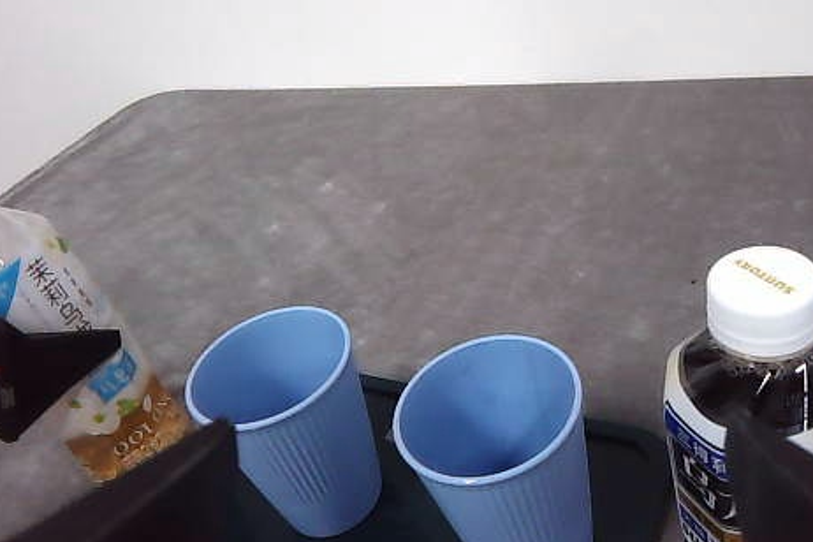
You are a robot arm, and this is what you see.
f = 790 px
> Project the fingertip-to-pale tea bottle @ (53, 324) vector onto the approach axis: how long is it, in centimeters?
27.3 cm.
> How far must the arm move sideways so the gripper is aligned with the pale tea bottle @ (53, 324), in centimeters?
Left 22.5 cm.
